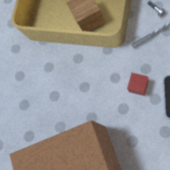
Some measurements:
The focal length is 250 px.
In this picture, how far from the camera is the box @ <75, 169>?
About 0.298 meters.
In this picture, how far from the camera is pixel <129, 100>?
About 0.390 meters.
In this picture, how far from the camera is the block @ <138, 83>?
About 0.365 meters.
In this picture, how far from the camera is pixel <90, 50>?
About 0.430 meters.
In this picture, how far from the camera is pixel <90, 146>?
About 0.300 meters.
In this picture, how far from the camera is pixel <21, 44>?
About 0.470 meters.
